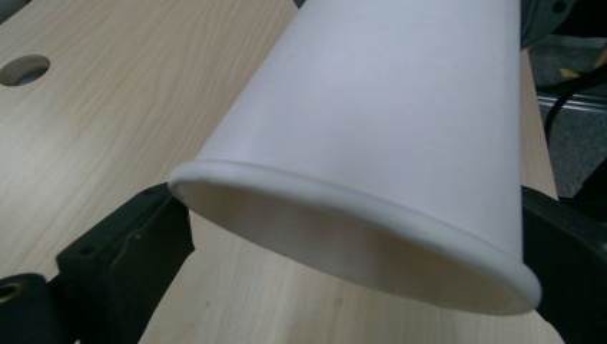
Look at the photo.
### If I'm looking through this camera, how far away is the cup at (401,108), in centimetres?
5.4

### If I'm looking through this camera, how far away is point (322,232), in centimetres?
12.1

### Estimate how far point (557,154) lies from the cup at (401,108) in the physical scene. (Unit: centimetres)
129.3

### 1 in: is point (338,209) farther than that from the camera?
yep

